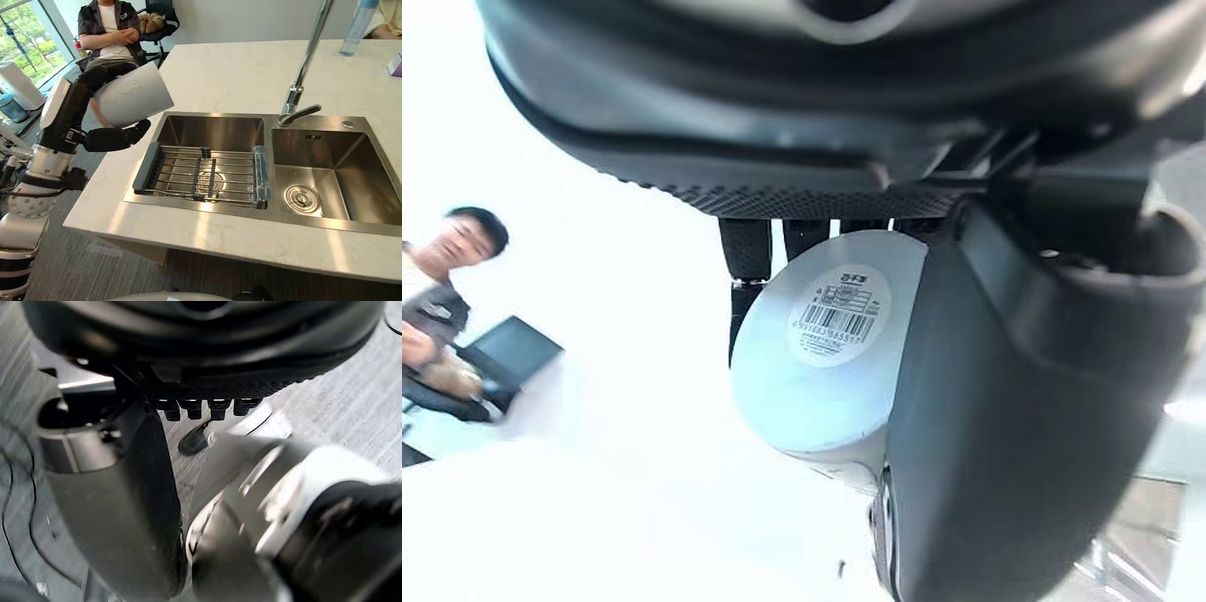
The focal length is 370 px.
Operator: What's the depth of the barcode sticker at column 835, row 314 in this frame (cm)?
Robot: 10.5 cm
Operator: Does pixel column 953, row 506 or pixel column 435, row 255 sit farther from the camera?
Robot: Pixel column 435, row 255
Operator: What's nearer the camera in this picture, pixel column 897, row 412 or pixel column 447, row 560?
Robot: Pixel column 897, row 412
